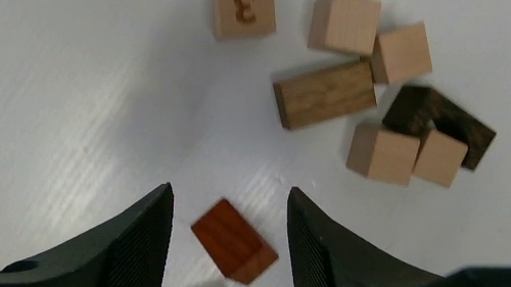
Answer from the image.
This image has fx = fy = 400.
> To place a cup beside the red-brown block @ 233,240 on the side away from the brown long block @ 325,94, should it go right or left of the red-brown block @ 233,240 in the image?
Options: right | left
left
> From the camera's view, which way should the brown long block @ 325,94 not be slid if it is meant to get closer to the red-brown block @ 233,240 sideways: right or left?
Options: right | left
right
